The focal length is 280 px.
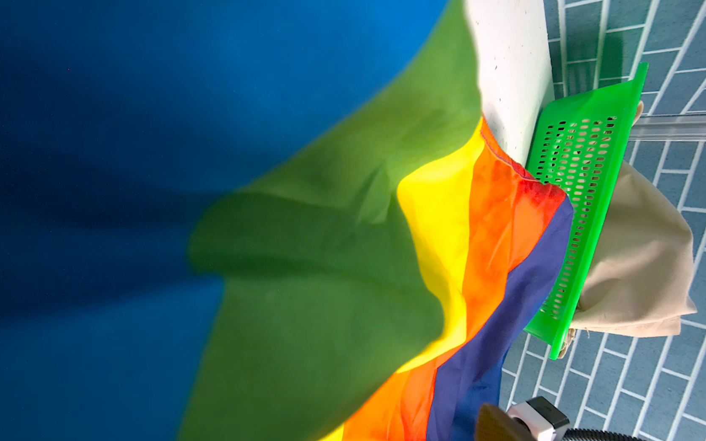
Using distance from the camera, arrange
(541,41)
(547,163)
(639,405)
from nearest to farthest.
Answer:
(541,41) → (547,163) → (639,405)

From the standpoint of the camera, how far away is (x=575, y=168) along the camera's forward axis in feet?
1.317

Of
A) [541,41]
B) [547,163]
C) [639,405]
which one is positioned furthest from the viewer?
[639,405]

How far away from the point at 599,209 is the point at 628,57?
21.7 centimetres

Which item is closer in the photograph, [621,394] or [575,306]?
[575,306]

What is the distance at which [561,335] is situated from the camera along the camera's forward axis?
38.1 cm

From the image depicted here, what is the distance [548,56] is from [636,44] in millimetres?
109

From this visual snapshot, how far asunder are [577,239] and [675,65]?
264mm

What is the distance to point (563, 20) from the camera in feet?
1.290

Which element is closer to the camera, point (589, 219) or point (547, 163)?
point (589, 219)

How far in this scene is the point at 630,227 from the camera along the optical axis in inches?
15.36

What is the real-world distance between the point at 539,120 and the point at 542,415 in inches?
14.42

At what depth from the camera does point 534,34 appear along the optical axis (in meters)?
0.336

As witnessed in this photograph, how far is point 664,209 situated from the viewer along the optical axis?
1.266ft

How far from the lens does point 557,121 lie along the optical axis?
424 mm

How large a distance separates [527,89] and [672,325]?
0.344m

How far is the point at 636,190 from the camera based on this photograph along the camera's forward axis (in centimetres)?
40.8

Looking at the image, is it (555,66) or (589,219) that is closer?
(589,219)

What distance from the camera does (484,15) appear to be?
22.5cm

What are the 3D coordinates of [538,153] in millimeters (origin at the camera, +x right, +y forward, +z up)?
(269, 439, 88)

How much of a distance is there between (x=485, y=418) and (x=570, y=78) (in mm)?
580

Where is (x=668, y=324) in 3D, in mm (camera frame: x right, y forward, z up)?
(412, 380, -128)

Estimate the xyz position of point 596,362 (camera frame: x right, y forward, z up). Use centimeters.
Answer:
(53.3, 62.0, -29.3)
